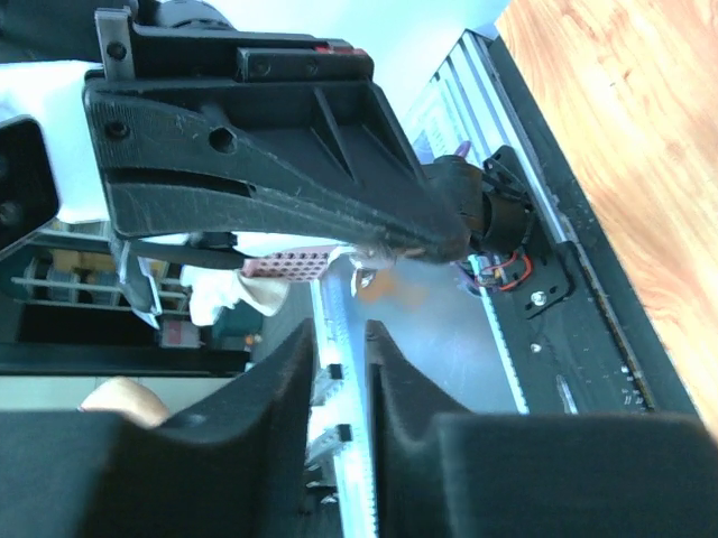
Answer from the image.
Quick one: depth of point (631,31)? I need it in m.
Point (631,31) is at a depth of 0.439 metres.

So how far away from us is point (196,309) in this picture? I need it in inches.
Looking through the camera, point (196,309) is about 38.0 inches away.

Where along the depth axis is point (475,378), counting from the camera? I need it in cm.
Point (475,378) has a depth from the camera of 57.0 centimetres.

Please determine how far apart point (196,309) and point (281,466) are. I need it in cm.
Point (196,309) and point (281,466) sit about 94.5 centimetres from each other.

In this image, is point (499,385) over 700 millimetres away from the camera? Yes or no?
No.

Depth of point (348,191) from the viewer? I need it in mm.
The estimated depth of point (348,191) from the camera is 151 millimetres.

